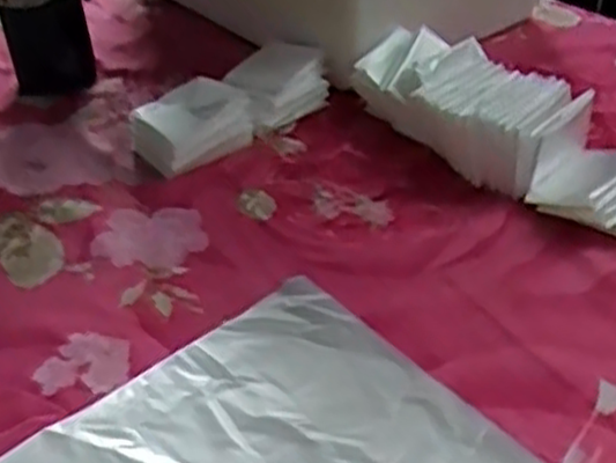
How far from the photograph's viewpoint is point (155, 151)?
69.3 centimetres

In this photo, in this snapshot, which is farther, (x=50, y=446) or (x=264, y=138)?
(x=264, y=138)

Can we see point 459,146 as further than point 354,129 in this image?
No

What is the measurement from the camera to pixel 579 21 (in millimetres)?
894

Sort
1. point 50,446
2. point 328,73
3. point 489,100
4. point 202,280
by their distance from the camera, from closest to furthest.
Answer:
point 50,446, point 202,280, point 489,100, point 328,73

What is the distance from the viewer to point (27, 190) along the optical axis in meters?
0.669

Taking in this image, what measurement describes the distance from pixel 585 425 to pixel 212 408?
0.719ft

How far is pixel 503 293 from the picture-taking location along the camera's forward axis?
0.601 metres

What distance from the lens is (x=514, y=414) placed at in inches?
20.46

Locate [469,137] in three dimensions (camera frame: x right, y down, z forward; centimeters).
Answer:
(12.4, -7.2, 67.3)

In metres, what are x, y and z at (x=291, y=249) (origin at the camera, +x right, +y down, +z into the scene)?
(-0.012, 0.013, 0.639)

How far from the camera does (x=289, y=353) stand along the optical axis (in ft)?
1.823

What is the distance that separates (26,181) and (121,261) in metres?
0.122

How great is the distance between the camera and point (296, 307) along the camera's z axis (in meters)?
0.577

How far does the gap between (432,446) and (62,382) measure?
23.1 centimetres

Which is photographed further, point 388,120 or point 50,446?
point 388,120

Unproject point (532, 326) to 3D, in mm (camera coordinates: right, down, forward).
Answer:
(147, 63, 578)

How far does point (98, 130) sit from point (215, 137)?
4.21 inches

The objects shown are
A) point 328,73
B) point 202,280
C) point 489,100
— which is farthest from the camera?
point 328,73

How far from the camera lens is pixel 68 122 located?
2.387 ft

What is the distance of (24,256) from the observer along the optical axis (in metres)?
0.634

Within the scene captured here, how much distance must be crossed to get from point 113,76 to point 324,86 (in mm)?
194

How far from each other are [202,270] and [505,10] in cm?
43.3
